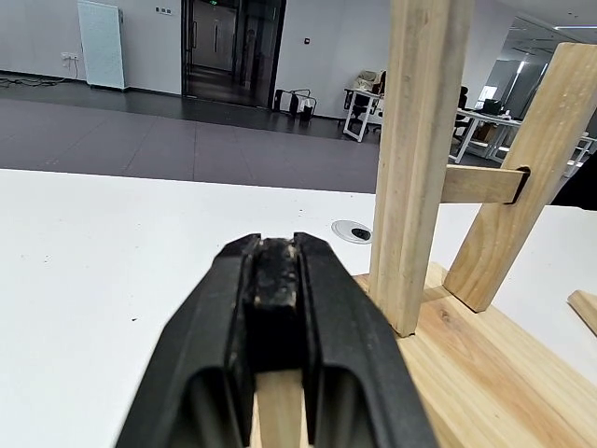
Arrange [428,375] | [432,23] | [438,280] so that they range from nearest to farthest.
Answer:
[432,23] → [428,375] → [438,280]

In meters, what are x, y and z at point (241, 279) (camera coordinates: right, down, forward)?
(-0.014, 0.010, 0.067)

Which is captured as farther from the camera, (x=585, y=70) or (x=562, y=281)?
(x=562, y=281)

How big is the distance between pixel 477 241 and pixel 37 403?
32.8cm

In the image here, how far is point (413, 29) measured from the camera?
133 mm

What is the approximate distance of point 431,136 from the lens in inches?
5.70

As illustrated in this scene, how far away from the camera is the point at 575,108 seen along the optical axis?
0.20 metres

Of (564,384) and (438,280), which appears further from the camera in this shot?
(438,280)

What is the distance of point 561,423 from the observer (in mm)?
173

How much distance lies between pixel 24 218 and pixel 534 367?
0.46 metres

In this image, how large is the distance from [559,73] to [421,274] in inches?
7.19

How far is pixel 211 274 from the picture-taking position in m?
0.07

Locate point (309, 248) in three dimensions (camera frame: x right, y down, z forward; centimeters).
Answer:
(0.3, 0.3, 7.9)

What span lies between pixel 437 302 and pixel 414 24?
217 millimetres

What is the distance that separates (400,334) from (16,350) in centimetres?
25.0

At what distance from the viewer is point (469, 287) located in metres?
0.26

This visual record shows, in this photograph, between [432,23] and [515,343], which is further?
[515,343]

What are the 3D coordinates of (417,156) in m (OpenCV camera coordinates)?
(0.064, -0.044, 0.153)

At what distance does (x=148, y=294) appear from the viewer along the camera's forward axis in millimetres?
223

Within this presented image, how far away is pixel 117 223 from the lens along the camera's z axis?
11.55 inches

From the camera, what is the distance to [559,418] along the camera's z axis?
176mm

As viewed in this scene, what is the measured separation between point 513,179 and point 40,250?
391mm

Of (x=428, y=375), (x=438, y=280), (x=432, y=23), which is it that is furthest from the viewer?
(x=438, y=280)
